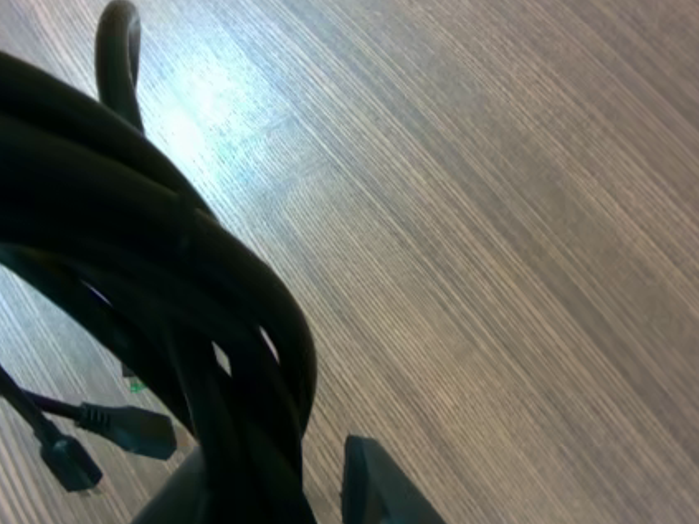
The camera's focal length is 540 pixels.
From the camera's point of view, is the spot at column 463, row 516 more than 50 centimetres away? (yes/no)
no
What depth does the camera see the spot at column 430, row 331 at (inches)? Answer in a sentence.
The depth of the spot at column 430, row 331 is 11.4 inches.
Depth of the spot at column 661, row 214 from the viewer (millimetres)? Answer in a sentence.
Measured from the camera, the spot at column 661, row 214 is 318 millimetres away.
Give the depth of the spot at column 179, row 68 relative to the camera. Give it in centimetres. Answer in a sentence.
The spot at column 179, row 68 has a depth from the camera of 32.3 centimetres.
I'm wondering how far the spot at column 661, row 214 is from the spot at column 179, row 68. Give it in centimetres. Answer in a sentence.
The spot at column 661, row 214 lies at a distance from the spot at column 179, row 68 of about 29.5 centimetres.
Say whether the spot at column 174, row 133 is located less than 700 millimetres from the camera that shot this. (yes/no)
yes
